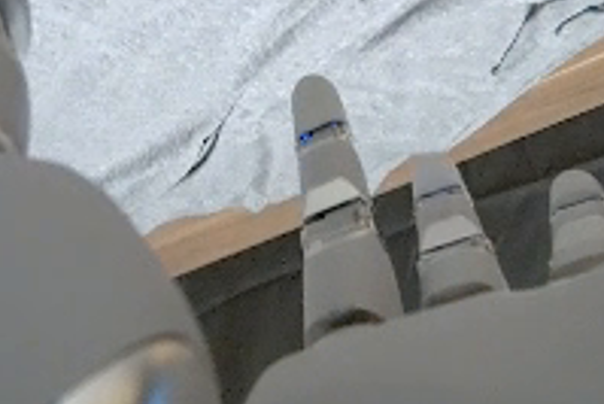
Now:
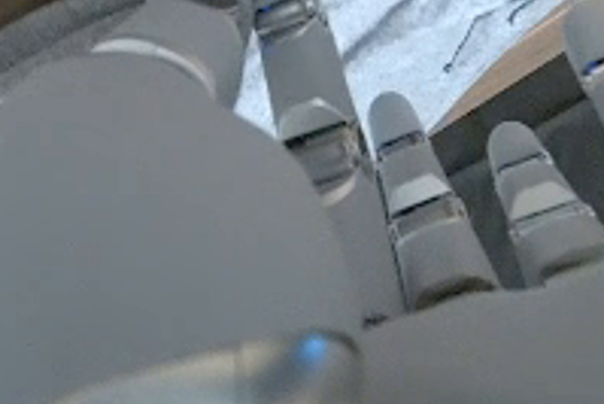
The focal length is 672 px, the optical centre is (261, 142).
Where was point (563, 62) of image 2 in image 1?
out of view
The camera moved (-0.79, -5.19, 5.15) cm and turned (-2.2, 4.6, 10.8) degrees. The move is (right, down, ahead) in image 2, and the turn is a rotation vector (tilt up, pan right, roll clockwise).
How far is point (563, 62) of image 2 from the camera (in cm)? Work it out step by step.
In image 1: out of view, so can't triangulate
Depth by eye ≈ 71.1 cm
